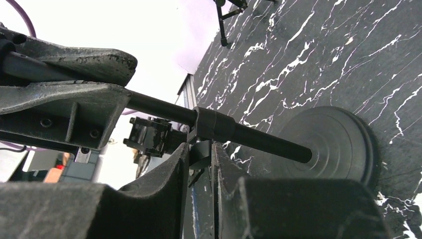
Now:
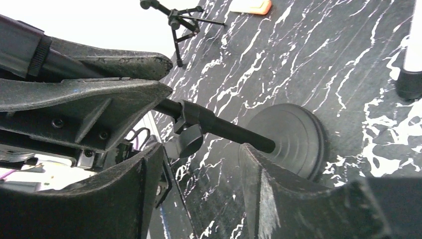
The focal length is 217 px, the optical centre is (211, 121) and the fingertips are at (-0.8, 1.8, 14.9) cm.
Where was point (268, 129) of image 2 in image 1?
[307, 136]
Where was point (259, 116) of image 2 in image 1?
[297, 119]
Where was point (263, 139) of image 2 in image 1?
[296, 147]
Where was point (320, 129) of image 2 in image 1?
[372, 149]
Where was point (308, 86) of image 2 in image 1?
[359, 95]
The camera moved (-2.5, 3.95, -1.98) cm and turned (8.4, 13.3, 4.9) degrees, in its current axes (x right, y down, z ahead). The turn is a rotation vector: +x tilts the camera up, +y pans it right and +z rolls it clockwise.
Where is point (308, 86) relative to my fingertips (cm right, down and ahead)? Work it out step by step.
Same point in image 1: (359, 95)
Lens distortion: small
Corrected for the turn = (359, 95) rotated by (-8.4, -13.3, -4.9) degrees = (292, 119)
Shift in y = 119 - 86 = 33 px
Pixels from centre = 119 - 121 = -2 px
Depth = (focal length * move down - pixels from centre * move ahead) / shift = (217 * 3.95 - (-2) * (-1.98)) / 33 = (857.15 - 3.96) / 33 = 853.19 / 33 = 25.9 cm
Right of the camera = (x - centre x) * depth / focal length = (308 - 211) * 25.9 / 217 = 11.6 cm
Down from the camera = (y - centre y) * depth / focal length = (86 - 121) * 25.9 / 217 = -4.2 cm
From the fingertips = (right, down, depth) - fingertips = (11.6, -4.2, 25.9) - (-0.8, 1.8, 14.9) = (12.4, -6.0, 11.0) cm
Is that point where the fingertips would close? no
